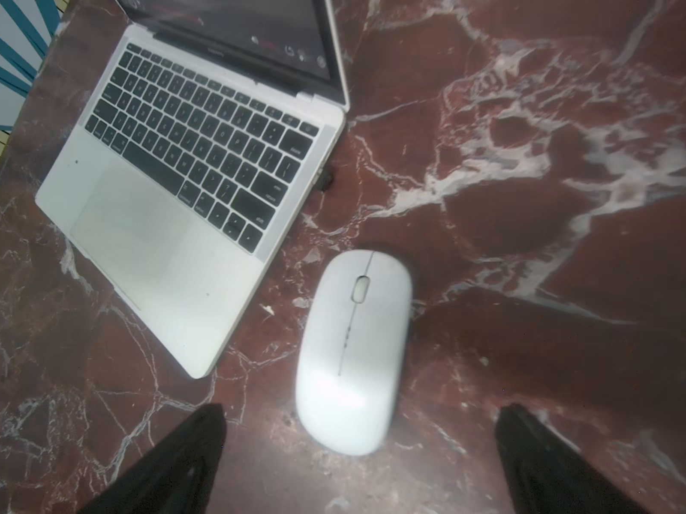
Query: If this image were a map with north pointing down, which of the white oval plastic mouse or the slim silver-grey laptop would lie further north?
Result: The white oval plastic mouse.
Query: For the slim silver-grey laptop and the white oval plastic mouse to be equally far from the camera by moving only the slim silver-grey laptop, should the slim silver-grey laptop go toward the camera or away from the camera?
Result: Toward the camera.
Query: If the slim silver-grey laptop drifted to the right in the image, would it gain clearance from the white oval plastic mouse?
Result: No.
Query: If the arm carries something sideways from the white oval plastic mouse to the slim silver-grey laptop, which direction does it move across the picture, left or right?
Result: Left.
Query: If a depth image from this camera shows near things brighter, would the slim silver-grey laptop appear brighter than the white oval plastic mouse?
Result: No.
